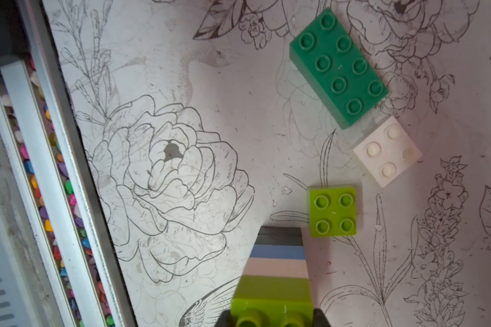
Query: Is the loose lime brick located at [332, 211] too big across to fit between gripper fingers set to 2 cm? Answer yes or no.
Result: yes
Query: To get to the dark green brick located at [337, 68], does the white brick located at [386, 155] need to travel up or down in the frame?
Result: up
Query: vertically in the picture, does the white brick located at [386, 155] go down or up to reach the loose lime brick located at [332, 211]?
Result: down
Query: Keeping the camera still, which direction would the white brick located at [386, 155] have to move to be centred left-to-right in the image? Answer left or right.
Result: left
